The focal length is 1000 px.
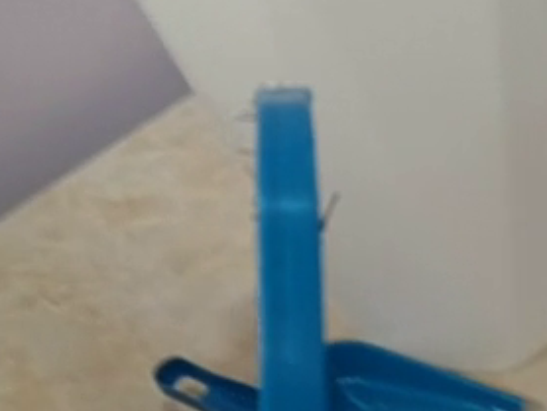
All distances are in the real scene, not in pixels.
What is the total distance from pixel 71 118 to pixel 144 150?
0.091 meters

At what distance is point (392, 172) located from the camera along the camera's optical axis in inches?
15.35

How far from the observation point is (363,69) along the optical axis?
35.5cm

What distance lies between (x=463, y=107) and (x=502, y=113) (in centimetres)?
1.8

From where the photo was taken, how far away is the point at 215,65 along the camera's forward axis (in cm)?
38.6

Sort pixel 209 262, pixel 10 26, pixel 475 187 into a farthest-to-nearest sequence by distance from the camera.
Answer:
1. pixel 10 26
2. pixel 209 262
3. pixel 475 187

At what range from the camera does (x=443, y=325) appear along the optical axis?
0.459 metres

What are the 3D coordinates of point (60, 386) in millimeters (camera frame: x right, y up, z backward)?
(-125, -106, -576)

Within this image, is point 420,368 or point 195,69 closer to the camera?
point 195,69

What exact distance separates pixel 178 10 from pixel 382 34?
0.263 feet

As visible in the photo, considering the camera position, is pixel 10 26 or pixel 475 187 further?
pixel 10 26

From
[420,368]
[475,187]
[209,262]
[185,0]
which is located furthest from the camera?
[209,262]

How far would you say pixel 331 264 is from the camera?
457 mm

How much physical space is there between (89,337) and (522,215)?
0.299 meters

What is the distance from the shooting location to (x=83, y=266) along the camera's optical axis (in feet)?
2.182

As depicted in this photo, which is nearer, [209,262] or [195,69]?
[195,69]

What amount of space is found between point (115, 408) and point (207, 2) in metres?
0.273

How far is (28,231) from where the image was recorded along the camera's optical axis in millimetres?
727

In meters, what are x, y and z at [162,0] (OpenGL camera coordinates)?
(-0.042, 0.078, -0.375)

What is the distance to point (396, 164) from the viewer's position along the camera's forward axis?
38.6 cm

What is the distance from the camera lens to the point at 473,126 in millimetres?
376

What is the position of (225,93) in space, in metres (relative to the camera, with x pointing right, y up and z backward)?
(-0.019, 0.045, -0.398)
